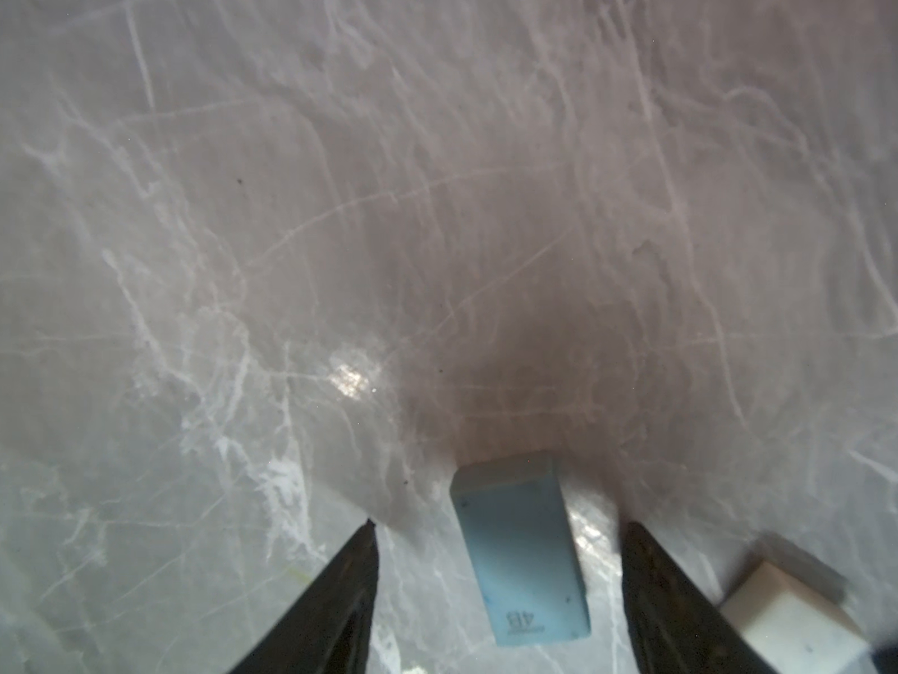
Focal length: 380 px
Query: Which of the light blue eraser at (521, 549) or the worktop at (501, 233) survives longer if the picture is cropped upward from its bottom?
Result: The worktop.
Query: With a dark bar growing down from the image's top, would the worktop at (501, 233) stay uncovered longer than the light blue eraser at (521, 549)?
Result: No.
